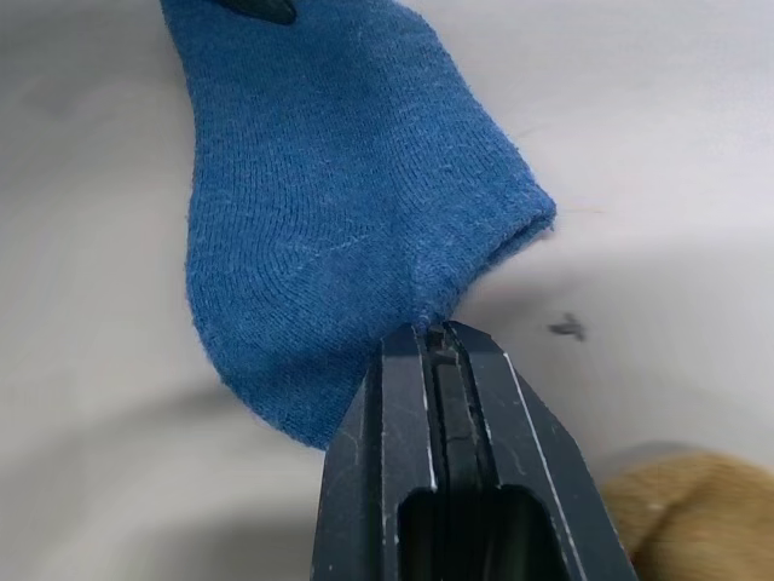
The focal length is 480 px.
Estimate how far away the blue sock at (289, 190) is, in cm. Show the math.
Physical size ≈ 8.6 cm
Opposite edges: (188, 262), (457, 73)
Size in the image = sqrt((457 - 188)^2 + (262 - 73)^2) = 329 px
Distance from the camera = focal length * physical size / size in the image = 480 * 8.6 / 329 = 12.5 cm
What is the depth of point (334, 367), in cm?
9.5
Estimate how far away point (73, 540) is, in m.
0.086
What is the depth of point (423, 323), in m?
0.096
